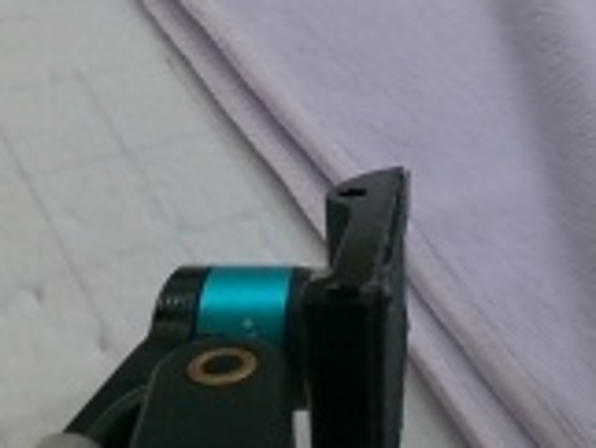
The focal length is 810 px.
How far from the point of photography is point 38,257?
0.492ft

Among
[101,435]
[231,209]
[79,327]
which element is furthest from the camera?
[231,209]

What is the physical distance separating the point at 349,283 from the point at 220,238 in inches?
3.48

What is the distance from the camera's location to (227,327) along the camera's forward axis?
82mm

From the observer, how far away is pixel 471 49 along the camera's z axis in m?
0.22

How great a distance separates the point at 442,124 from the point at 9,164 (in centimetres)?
9.6

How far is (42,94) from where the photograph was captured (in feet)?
0.58

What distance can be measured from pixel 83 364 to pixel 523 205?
102 mm

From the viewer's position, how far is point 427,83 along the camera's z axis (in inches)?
8.11

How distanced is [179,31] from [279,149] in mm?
43

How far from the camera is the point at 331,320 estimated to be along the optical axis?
0.240 ft

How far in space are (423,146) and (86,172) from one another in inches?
2.96

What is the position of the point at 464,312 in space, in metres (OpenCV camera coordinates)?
(0.033, 0.018, 0.159)

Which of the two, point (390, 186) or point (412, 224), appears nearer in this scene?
point (390, 186)

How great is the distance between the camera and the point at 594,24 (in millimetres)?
234

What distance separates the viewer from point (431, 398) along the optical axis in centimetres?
14.6

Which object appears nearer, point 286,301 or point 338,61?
point 286,301

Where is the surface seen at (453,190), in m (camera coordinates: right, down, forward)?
(0.036, -0.008, 0.182)

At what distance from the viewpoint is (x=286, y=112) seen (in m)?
0.19

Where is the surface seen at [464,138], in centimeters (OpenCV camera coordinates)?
(4.1, -2.1, 19.4)

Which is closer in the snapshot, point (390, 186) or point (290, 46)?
point (390, 186)

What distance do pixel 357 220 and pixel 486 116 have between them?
125 mm

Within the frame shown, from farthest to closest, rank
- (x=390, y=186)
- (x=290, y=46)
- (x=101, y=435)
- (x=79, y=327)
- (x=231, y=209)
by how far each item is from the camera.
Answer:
1. (x=290, y=46)
2. (x=231, y=209)
3. (x=79, y=327)
4. (x=390, y=186)
5. (x=101, y=435)
